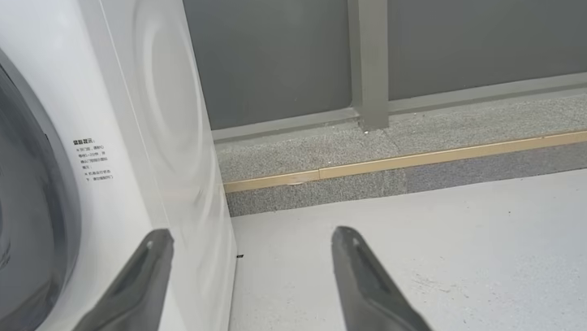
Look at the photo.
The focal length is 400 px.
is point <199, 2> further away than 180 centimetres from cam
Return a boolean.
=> False
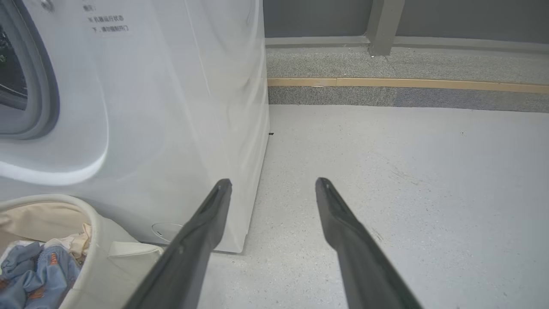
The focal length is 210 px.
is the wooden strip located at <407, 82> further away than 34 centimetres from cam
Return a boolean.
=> True
